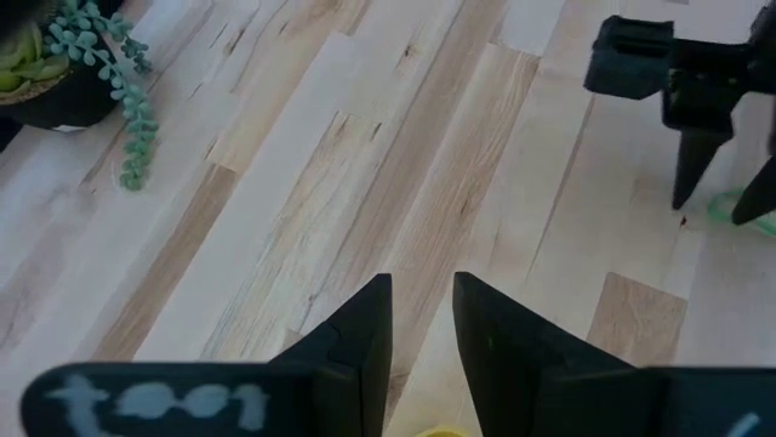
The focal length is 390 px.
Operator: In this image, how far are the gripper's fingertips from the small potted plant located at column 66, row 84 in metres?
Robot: 0.33
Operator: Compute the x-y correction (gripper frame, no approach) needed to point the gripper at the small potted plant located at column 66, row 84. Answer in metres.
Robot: left 0.25; up 0.05
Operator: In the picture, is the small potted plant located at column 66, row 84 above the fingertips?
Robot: yes
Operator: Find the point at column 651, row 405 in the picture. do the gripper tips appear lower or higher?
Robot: higher
